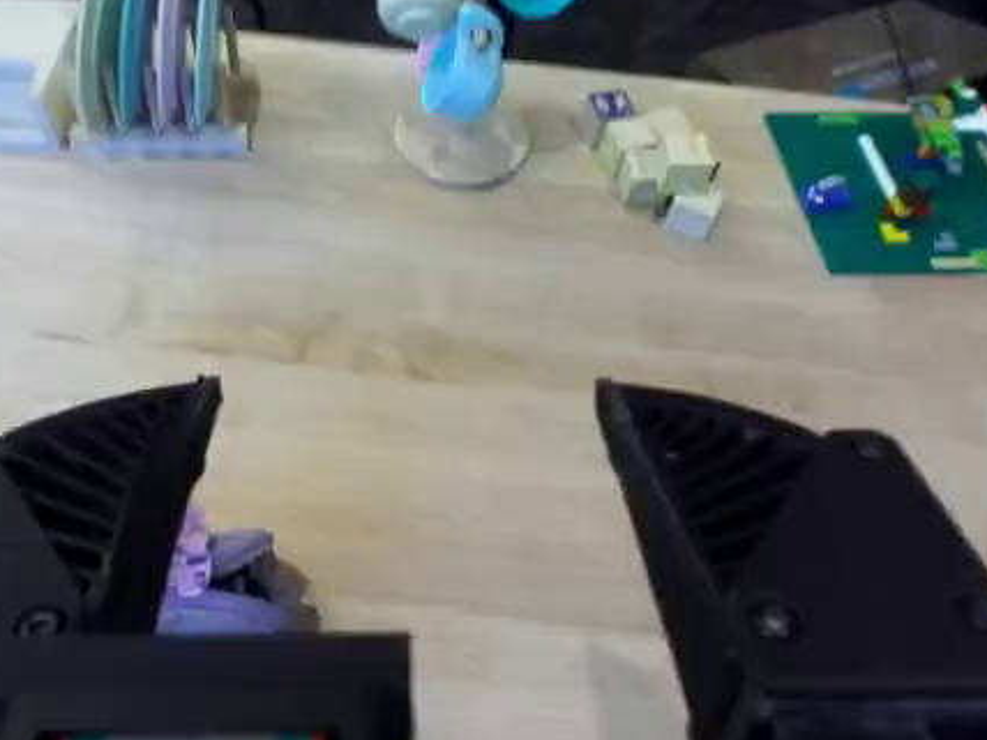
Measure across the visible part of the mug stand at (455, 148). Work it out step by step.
Physical size ≈ 9.8 cm
Edges: (397, 148), (529, 148)
Size in pixels = 529 − 397 = 132 px
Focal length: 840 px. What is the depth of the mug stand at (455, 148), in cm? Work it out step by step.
Distance = focal length × physical size / size in pixels = 840 × 9.8 / 132 = 62.4 cm
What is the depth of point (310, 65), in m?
0.683
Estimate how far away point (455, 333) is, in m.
0.540
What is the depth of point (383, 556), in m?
0.457
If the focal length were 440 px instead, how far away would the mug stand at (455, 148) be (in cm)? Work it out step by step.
Distance = focal length × physical size / size in pixels = 440 × 9.8 / 132 = 32.7 cm
